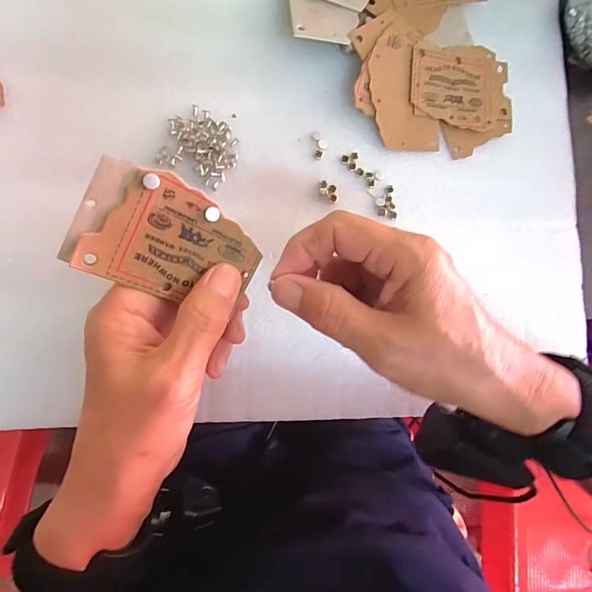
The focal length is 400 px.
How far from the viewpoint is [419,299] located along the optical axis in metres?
0.175

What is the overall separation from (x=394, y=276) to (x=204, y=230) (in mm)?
93

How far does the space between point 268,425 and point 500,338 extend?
27.1 centimetres

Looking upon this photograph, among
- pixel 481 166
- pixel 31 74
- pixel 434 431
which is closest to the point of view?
pixel 434 431

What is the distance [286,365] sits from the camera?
26.6 centimetres

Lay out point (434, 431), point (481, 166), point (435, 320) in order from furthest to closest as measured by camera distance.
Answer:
point (481, 166) > point (434, 431) > point (435, 320)

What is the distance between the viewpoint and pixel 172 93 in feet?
0.892

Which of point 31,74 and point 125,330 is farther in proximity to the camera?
point 31,74

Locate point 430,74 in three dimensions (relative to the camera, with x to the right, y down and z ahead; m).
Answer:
(0.099, -0.162, 0.292)

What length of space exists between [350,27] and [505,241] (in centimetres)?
19.2

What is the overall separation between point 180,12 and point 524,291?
32.1 cm

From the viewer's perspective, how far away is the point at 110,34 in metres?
0.274

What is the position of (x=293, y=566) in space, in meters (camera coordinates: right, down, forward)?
(-0.001, 0.174, 0.257)

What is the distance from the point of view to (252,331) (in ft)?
0.869

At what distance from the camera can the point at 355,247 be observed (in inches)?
7.32

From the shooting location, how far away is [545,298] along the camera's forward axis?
0.975ft

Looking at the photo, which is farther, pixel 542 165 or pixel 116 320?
pixel 542 165

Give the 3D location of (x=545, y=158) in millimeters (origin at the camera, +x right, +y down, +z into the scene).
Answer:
(195, -107, 311)

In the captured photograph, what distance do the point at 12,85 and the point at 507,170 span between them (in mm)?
351

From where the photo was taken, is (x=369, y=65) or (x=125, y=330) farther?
(x=369, y=65)

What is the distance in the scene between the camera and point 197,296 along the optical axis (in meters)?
0.186

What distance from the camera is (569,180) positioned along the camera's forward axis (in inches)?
12.18

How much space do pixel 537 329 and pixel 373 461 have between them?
0.186 meters
